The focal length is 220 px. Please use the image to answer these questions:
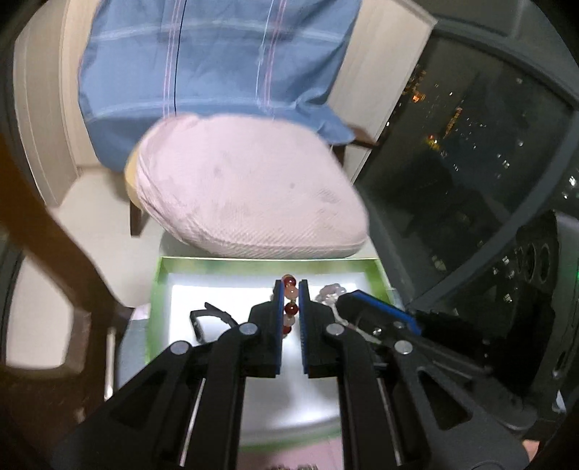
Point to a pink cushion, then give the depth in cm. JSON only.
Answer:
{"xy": [250, 195], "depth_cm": 29.4}

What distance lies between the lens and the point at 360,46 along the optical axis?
607 millimetres

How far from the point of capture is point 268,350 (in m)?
0.072

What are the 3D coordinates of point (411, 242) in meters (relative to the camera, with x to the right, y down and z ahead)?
(0.521, 0.056, 0.850)

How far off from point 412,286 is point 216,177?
871 millimetres

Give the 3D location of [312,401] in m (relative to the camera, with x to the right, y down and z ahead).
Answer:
(0.027, 0.204, 0.205)

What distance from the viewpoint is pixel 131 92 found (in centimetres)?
45.6

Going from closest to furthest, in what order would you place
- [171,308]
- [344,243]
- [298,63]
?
[171,308] < [344,243] < [298,63]

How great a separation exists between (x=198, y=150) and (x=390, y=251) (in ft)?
2.991

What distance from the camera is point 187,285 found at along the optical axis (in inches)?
9.67

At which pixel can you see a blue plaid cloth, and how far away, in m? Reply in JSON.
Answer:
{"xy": [214, 65], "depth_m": 0.552}

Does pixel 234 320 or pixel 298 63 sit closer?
pixel 234 320

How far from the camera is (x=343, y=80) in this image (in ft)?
2.384

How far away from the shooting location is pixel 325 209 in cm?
32.0

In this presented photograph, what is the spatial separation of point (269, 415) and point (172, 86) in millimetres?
823

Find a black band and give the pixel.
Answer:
[203,318]

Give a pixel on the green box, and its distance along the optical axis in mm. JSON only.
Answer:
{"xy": [156, 289], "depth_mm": 197}

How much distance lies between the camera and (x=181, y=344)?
6.4cm

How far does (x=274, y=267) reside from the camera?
0.258m

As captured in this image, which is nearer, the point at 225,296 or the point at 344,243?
the point at 225,296

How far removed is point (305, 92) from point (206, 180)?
2.069 ft
